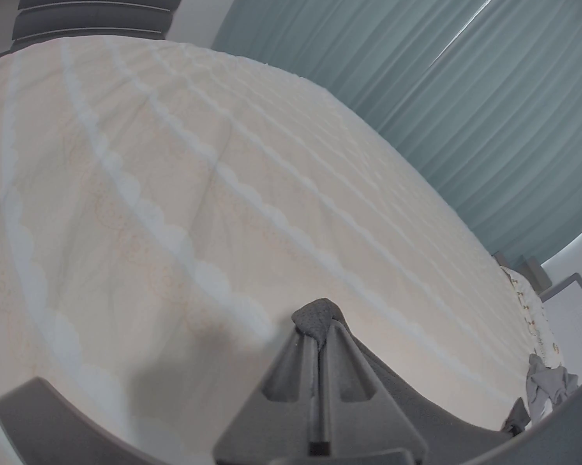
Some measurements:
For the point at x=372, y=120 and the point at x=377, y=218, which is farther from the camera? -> The point at x=372, y=120.
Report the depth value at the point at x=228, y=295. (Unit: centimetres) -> About 11.1 cm.
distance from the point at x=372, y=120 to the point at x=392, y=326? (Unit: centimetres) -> About 137.1 cm.
